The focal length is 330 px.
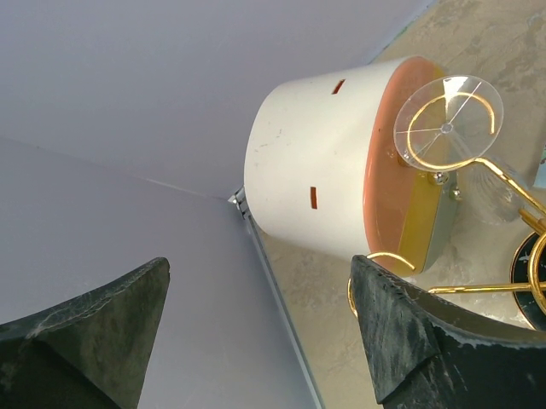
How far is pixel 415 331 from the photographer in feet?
0.270

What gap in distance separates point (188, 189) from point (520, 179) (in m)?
0.589

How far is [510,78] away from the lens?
1.464 feet

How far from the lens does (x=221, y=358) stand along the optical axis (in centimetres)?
51.9

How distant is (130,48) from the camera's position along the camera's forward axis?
463 mm

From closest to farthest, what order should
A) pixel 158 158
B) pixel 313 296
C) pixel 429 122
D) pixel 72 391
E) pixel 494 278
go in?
pixel 72 391, pixel 429 122, pixel 494 278, pixel 313 296, pixel 158 158

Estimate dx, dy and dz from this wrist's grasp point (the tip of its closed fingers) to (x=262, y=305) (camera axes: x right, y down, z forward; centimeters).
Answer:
(-2.1, 16.9, 50.8)

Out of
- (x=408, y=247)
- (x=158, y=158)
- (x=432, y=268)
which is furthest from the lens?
(x=158, y=158)

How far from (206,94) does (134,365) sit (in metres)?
0.519

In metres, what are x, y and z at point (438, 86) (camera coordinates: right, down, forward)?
(0.099, -0.074, 0.201)

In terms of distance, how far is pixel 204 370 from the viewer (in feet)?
1.598

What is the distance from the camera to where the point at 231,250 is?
27.57 inches

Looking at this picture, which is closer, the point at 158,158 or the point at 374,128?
the point at 374,128

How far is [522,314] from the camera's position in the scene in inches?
14.96

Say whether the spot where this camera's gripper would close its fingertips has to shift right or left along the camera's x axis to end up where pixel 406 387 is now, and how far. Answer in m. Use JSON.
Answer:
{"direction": "right", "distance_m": 0.043}

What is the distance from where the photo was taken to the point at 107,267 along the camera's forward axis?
0.481m

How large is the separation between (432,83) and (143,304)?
201 millimetres

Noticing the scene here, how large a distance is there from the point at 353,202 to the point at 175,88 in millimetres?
384

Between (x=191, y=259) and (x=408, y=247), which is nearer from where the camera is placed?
(x=408, y=247)

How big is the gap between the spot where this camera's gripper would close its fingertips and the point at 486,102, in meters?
0.153

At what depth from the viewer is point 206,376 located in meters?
0.483

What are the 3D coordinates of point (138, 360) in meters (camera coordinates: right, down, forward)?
(-0.048, 0.053, 0.114)

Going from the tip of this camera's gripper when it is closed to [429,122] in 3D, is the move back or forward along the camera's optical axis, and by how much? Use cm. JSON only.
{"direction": "forward", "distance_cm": 5.4}

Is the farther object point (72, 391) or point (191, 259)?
point (191, 259)

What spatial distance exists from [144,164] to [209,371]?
1.267ft

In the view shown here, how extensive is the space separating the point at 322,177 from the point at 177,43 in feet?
1.077

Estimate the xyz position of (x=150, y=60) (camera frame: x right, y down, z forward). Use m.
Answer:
(-0.187, -0.217, 0.485)
